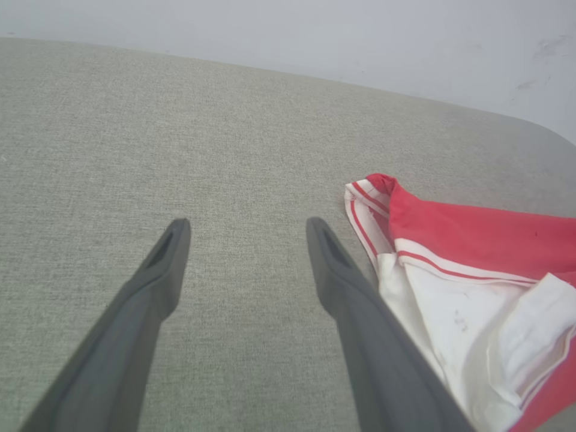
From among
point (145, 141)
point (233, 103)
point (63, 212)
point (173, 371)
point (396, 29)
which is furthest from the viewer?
point (396, 29)

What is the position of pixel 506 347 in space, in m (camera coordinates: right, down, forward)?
(0.131, 0.079, 0.186)

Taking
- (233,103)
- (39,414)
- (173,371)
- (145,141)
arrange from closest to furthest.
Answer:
(39,414)
(173,371)
(145,141)
(233,103)

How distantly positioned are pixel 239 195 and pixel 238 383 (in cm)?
13.1

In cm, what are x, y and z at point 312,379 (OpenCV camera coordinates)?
(1.4, 9.4, 17.3)

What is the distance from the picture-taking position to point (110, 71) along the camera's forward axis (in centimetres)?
30.6

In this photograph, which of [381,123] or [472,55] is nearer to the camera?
[381,123]

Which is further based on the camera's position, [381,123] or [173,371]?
[381,123]

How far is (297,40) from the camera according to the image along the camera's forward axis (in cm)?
56.0

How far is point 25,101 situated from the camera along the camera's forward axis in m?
0.239

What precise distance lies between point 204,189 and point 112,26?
46.9 cm

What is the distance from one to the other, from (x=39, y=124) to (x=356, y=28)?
562 mm

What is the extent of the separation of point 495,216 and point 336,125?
18.0 cm

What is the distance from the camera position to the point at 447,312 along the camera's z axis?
0.652 ft

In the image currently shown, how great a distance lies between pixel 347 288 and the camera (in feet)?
0.257

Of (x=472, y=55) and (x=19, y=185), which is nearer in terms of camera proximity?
(x=19, y=185)

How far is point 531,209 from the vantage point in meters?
0.340

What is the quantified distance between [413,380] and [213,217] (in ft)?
0.575

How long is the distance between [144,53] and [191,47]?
19.1 cm

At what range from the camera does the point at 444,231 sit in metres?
0.244

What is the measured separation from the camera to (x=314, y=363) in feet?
0.586

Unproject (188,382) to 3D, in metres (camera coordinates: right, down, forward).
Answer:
(-0.052, 0.088, 0.152)

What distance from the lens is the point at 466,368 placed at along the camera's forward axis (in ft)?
0.596
